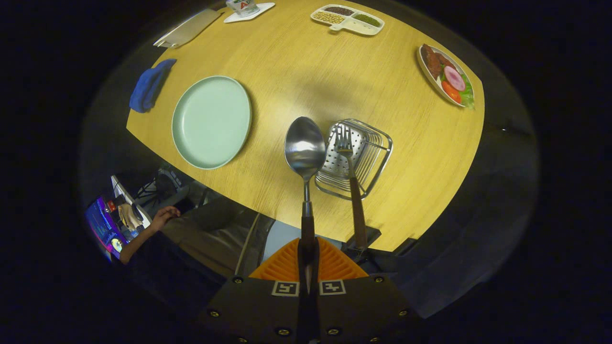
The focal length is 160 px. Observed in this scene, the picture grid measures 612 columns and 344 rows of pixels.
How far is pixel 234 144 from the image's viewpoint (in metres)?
0.261

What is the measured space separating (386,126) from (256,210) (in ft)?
1.069

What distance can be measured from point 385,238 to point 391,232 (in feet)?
0.085

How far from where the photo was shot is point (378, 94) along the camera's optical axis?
8.85 inches

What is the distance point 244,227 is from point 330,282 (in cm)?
43.3

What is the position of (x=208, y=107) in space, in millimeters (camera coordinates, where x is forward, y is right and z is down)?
(242, -210, -167)

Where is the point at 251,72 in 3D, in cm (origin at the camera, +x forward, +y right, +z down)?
(22.3, -11.4, -23.8)

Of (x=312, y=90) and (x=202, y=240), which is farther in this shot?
(x=202, y=240)

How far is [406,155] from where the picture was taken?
0.265 meters

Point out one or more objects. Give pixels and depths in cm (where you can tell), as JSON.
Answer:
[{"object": "holder", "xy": [378, 144], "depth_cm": 26.2}, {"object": "fork", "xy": [352, 166]}, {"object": "spoon", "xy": [305, 148]}]

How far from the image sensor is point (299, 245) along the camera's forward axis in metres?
0.123

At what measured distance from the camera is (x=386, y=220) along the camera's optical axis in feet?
1.083

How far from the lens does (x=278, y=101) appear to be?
0.807 ft

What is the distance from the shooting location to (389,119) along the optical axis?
0.242 m

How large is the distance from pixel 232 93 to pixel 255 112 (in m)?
0.070

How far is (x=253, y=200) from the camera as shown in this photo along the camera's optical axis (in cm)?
31.4

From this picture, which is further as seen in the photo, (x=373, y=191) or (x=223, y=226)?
(x=223, y=226)

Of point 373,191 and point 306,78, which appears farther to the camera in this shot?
point 373,191
